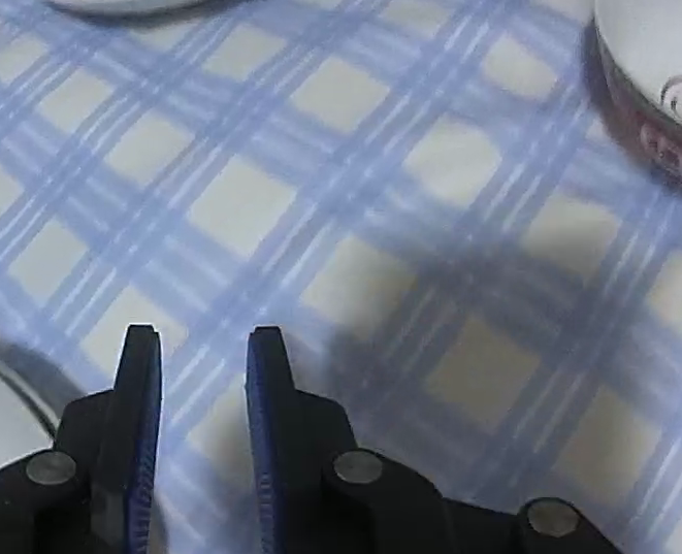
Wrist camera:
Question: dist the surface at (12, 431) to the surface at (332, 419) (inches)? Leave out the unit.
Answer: 5.0

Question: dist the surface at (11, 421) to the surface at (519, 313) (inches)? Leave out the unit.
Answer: 6.3

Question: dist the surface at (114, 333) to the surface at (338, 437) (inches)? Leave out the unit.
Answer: 5.3

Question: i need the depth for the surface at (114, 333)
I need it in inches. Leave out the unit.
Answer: 8.0

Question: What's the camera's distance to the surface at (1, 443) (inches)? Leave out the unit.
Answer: 7.0

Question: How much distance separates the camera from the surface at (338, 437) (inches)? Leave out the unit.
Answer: 3.6

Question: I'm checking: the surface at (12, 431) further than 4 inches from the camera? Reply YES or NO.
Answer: YES

